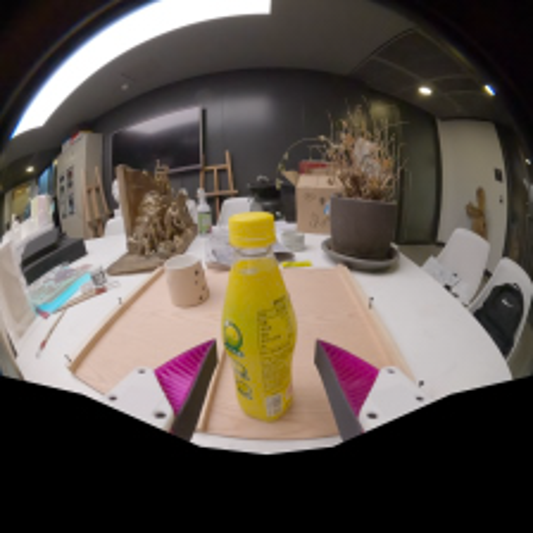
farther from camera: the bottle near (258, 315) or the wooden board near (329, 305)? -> the wooden board
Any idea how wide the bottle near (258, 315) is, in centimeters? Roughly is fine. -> 5cm
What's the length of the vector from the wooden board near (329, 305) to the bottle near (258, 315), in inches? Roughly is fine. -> 12in
